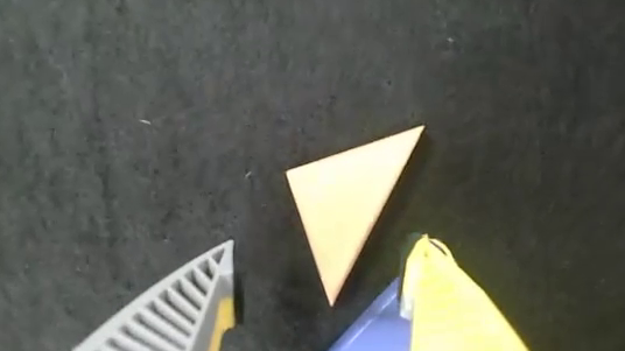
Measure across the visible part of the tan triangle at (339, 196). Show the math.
True size: about 2.4 cm
Endpoints: (289, 170), (378, 216)
Size in pixels = sqrt((378 - 289)^2 + (216 - 170)^2) = 100 px
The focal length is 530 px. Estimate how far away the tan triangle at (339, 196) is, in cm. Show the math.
Depth = focal length * true size / size in pixels = 530 * 2.4 / 100 = 12.7 cm
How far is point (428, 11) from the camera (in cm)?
12.6
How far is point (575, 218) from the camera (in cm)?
12.3
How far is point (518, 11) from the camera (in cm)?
12.4
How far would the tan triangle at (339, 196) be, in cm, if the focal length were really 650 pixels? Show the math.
Depth = focal length * true size / size in pixels = 650 * 2.4 / 100 = 15.6 cm
